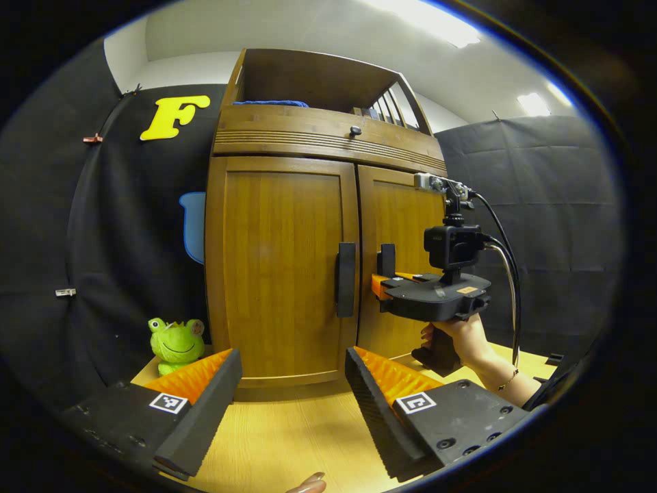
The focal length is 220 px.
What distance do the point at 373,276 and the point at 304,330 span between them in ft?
0.579

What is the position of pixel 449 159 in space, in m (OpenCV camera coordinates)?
(0.836, -0.643, 1.206)

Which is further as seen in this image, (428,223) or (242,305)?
(428,223)

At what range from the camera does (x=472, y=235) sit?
10.07 inches

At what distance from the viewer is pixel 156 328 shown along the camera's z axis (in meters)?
0.373

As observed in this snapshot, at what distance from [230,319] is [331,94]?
3.284 ft

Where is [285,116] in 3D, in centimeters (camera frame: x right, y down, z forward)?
(-7.9, -31.3, 38.2)

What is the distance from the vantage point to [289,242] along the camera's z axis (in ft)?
1.246

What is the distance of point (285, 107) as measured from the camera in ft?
1.264

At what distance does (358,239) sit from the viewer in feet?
1.372

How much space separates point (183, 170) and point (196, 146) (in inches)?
5.28

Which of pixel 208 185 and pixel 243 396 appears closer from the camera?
pixel 208 185

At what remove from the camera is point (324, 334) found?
40.6 cm

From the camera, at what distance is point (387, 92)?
0.727 metres

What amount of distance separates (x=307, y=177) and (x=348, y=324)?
0.333m

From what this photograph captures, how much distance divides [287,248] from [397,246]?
9.07 inches

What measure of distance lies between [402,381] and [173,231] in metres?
0.836

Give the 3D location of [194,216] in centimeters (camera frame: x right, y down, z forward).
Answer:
(-47.9, -12.6, 67.9)

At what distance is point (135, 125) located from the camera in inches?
21.12

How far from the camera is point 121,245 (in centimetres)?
54.4

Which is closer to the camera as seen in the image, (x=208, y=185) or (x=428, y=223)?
(x=208, y=185)
